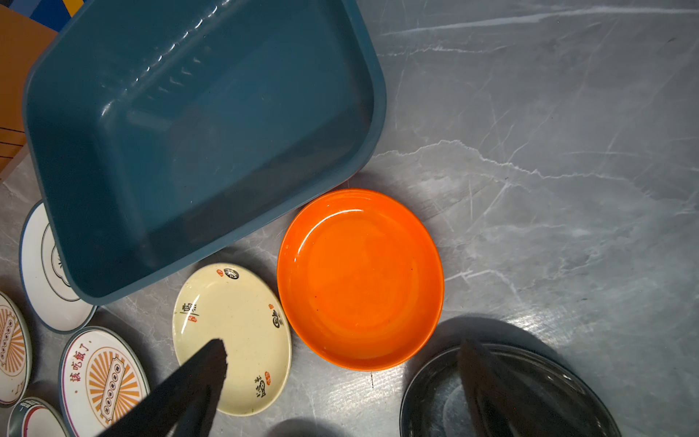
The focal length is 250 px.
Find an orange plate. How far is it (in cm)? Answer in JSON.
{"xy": [359, 279], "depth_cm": 23.2}
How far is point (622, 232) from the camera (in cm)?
17.7
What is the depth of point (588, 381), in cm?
18.5
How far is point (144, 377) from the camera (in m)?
0.32
